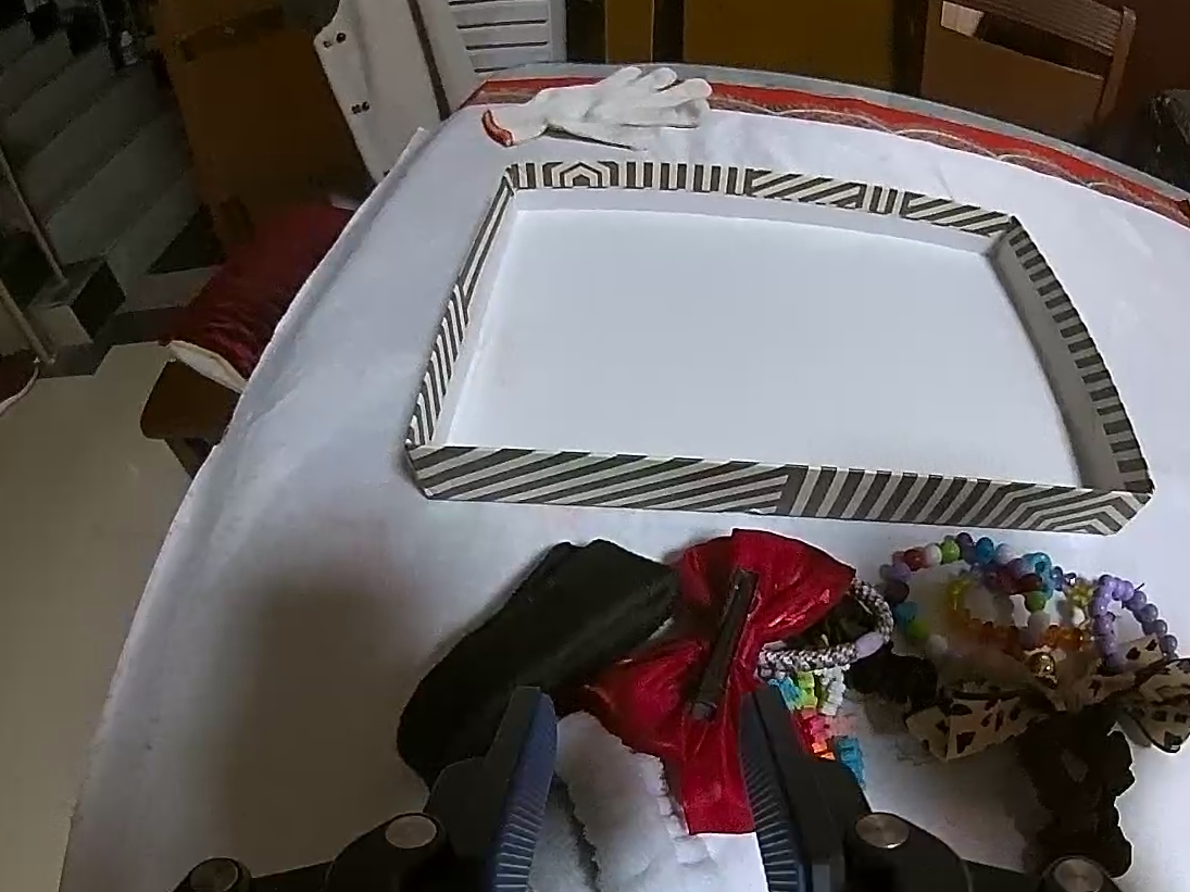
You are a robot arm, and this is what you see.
1. Suppose something hits the leopard bow on the side opposite the red bow clip. Does the leopard bow move right or left in the image?
Left.
2. Imagine showing someone this image flipped left-to-right; which object would they see farther left, the leopard bow or the black pouch?
The leopard bow.
